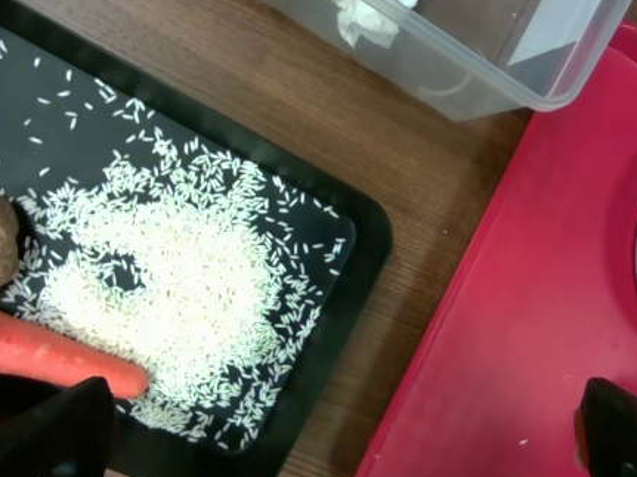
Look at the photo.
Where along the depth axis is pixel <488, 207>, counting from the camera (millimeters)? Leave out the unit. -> 323
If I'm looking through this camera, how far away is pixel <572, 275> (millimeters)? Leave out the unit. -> 338
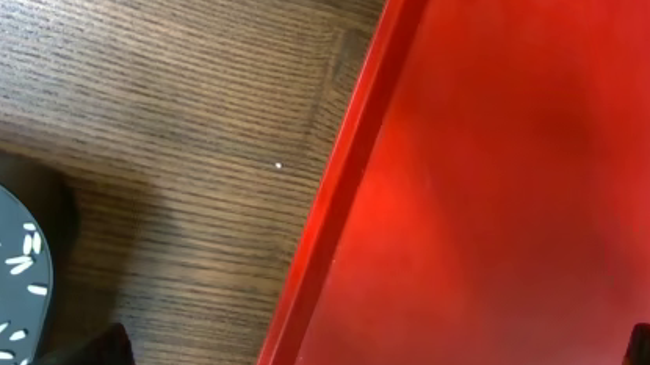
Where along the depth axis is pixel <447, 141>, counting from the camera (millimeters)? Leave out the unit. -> 172
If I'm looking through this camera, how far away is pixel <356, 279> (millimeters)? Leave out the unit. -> 179
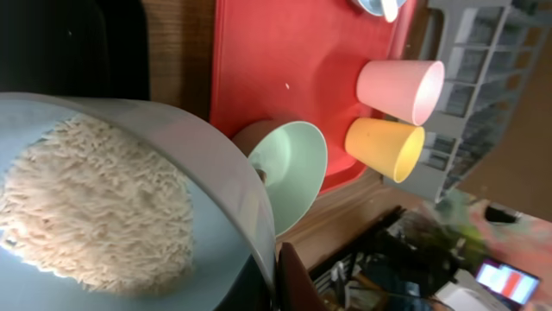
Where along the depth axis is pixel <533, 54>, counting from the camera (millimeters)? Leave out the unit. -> 691
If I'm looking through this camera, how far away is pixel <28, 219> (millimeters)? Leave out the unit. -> 109
